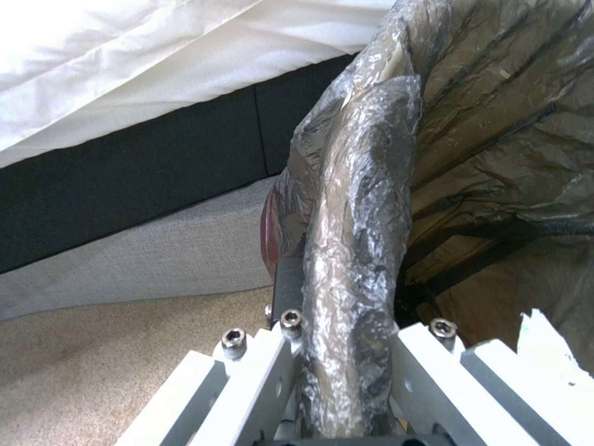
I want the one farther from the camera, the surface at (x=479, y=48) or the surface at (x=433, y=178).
Between the surface at (x=433, y=178) and the surface at (x=479, y=48), the one that lies farther from the camera is the surface at (x=433, y=178).
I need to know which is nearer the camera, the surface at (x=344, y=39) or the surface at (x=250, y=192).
Weighing the surface at (x=344, y=39) against the surface at (x=250, y=192) for camera distance, the nearer is the surface at (x=344, y=39).
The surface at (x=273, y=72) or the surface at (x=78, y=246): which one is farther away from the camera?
Comparing the surface at (x=78, y=246) and the surface at (x=273, y=72), the more distant object is the surface at (x=78, y=246).
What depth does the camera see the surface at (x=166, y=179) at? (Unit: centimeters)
Relative to the camera, the surface at (x=166, y=179) sits at a depth of 43.8 cm.
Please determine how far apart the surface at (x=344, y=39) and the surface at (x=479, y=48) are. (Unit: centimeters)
The actual distance between the surface at (x=344, y=39) and the surface at (x=479, y=48) is close to 23.7 cm.
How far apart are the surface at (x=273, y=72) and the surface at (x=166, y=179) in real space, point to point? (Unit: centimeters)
The estimated distance from the surface at (x=166, y=179) to the surface at (x=273, y=72) is 19.7 cm.
